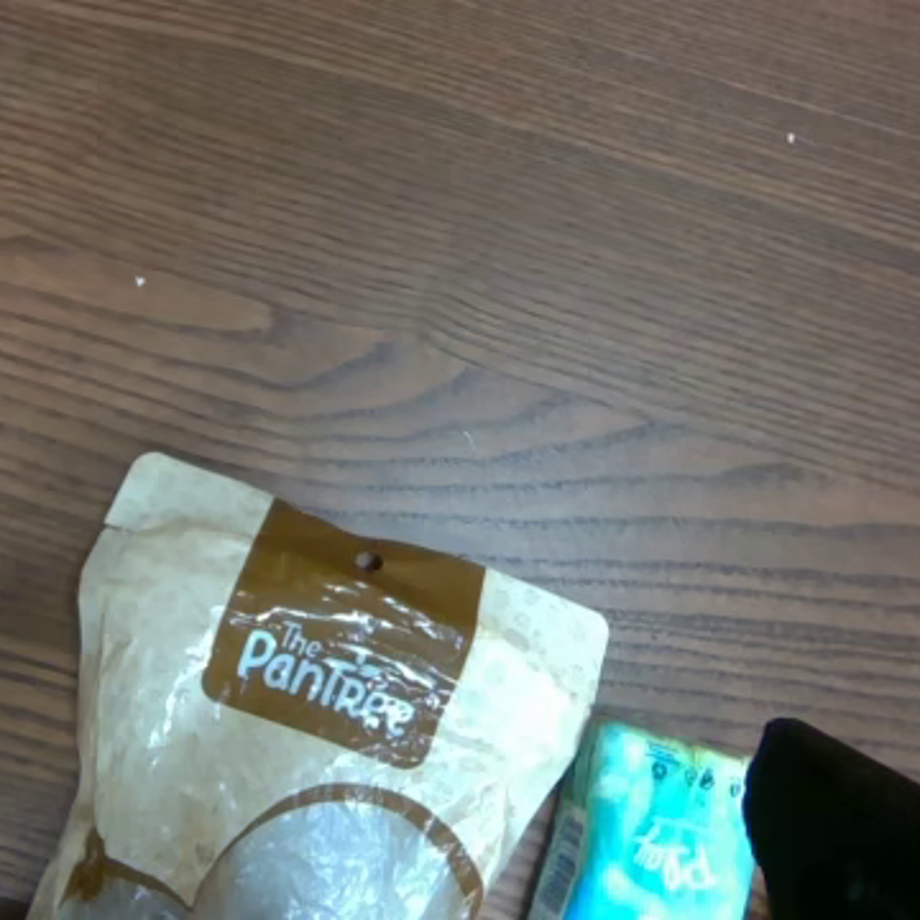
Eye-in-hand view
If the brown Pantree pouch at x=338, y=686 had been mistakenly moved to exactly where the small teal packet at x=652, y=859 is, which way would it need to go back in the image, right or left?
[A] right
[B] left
[B]
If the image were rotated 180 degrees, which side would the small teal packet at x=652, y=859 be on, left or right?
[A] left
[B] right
[A]
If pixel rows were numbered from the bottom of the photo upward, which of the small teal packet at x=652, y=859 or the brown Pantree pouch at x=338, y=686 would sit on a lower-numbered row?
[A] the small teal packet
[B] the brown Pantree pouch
[A]
